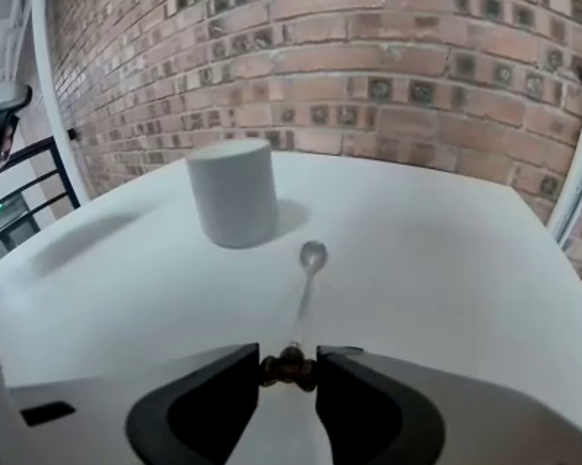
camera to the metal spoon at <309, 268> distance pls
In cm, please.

19.2

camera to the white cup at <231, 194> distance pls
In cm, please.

18.5

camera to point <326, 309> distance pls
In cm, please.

15.5

